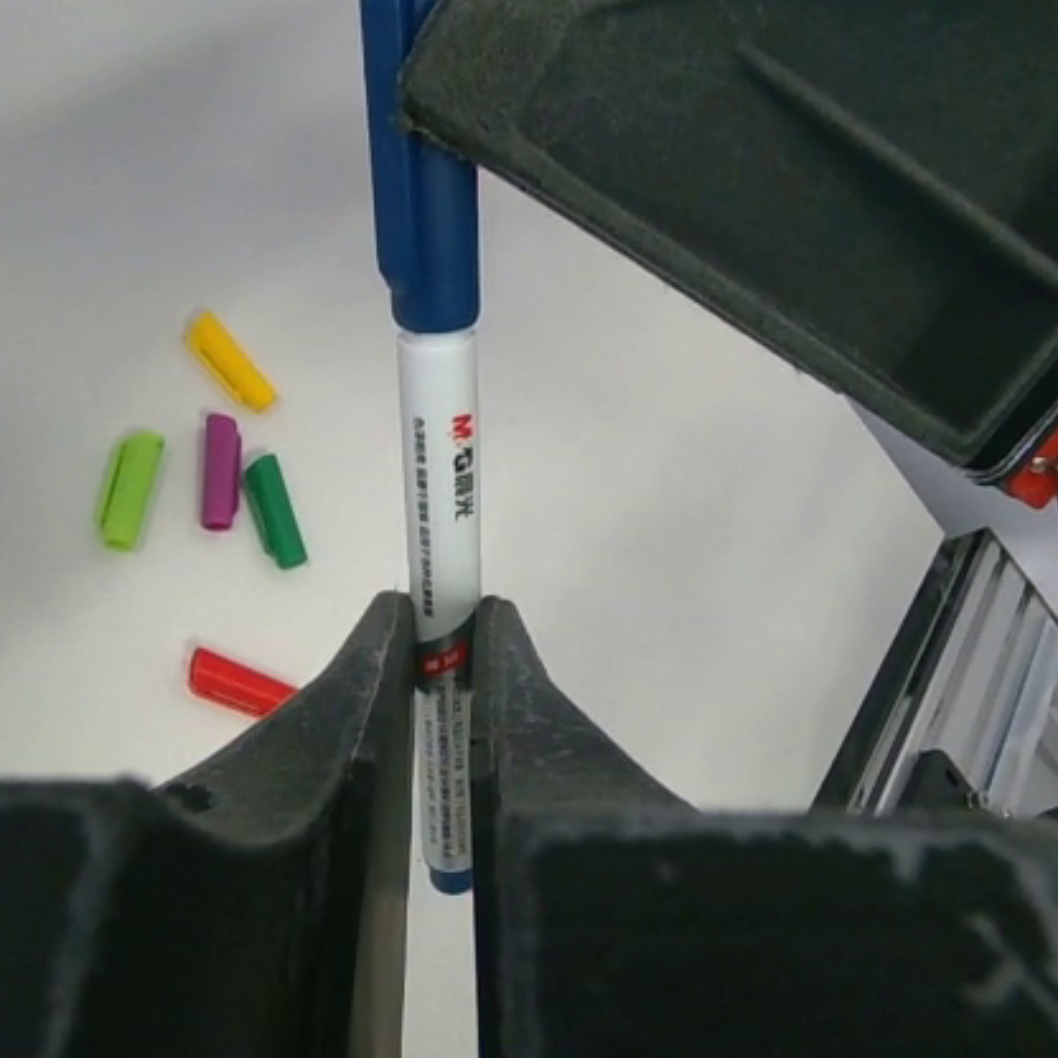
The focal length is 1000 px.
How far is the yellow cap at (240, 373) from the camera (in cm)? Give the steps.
Real size ≈ 4.0 cm
Opposite edges: (191, 325), (269, 402)
Size in the image = sqrt((269 - 191)^2 + (402 - 325)^2) = 110 px
Depth = focal length * real size / size in the image = 1000 * 4.0 / 110 = 36.4 cm
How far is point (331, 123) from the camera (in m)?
0.457
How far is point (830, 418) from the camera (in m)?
0.608
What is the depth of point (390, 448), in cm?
41.0
